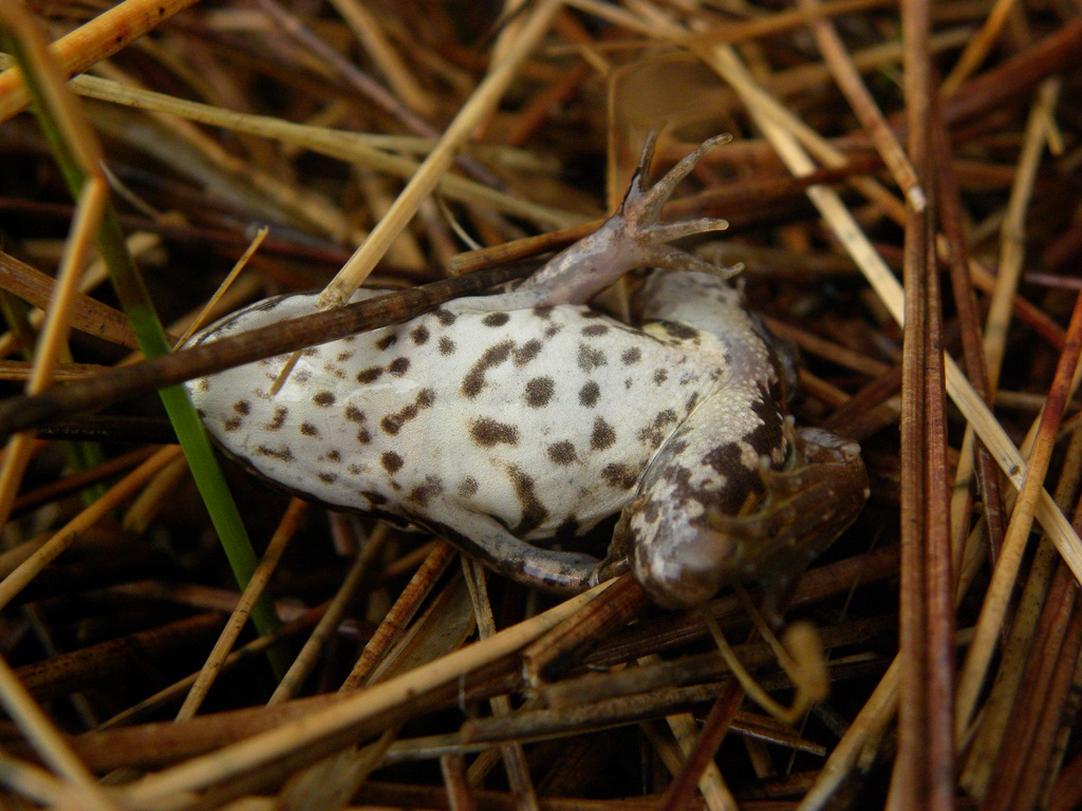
**Question:** Next, the distance between the frog @ column 559, row 417 and pixel column 683, row 304. [cm] Format: JSON
**Answer:** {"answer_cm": 1.0}

**Question:** What is the distance between pixel column 623, row 460 and pixel column 1057, row 658, measured point to point? [cm] Format: JSON
**Answer:** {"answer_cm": 1.9}

**Question:** How far off is the frog @ column 559, row 417 from whoever took this picture? [cm] Format: JSON
**Answer:** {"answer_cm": 4.3}

